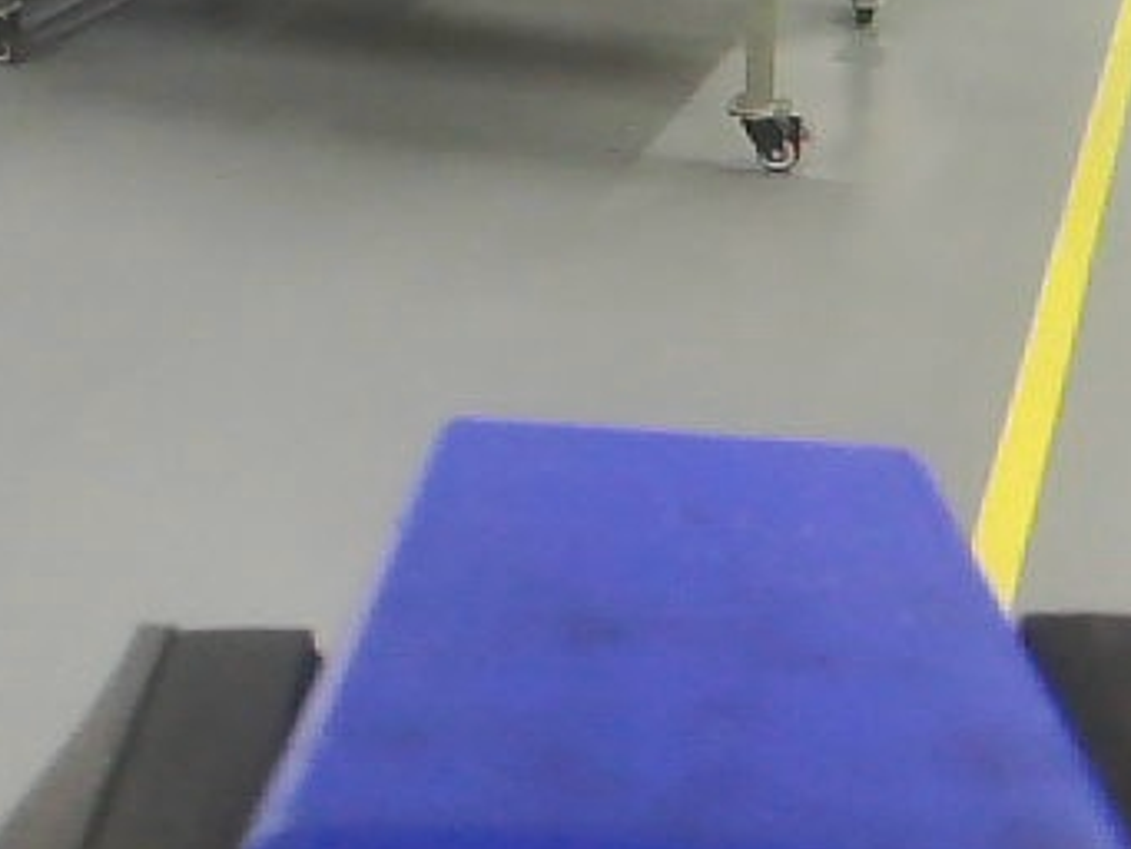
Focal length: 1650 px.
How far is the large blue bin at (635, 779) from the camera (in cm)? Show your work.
True size ~ 4.0 cm
Edge pixels: (276, 779), (1092, 779)
Size in pixels = 1092 - 276 = 816 px
Distance = focal length * true size / size in pixels = 1650 * 4.0 / 816 = 8.1 cm
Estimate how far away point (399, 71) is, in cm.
278.3
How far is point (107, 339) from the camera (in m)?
2.053
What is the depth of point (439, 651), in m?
0.091
